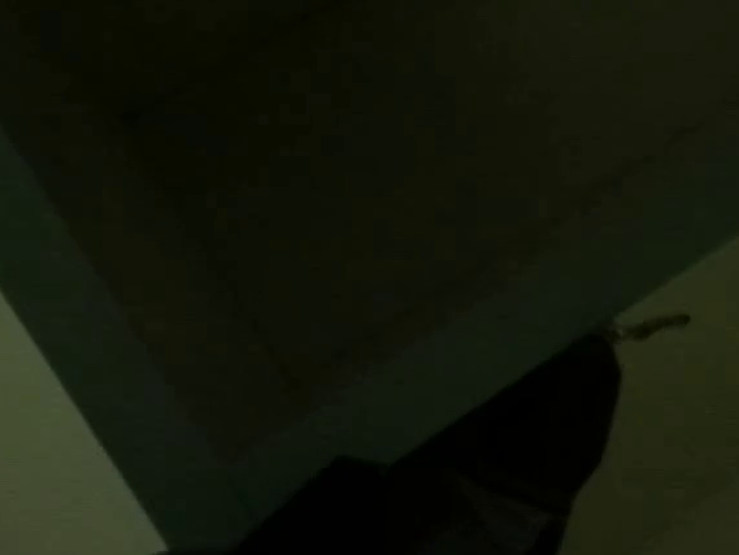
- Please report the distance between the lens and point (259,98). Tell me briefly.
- That's 54.3 cm.
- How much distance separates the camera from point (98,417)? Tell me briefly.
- The camera is 14.3 cm from point (98,417).
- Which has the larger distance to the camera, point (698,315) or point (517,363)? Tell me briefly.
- It's point (698,315).
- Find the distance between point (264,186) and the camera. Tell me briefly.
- 53.8 cm from the camera.
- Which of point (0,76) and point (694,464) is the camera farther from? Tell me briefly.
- Point (694,464) is the more distant one.
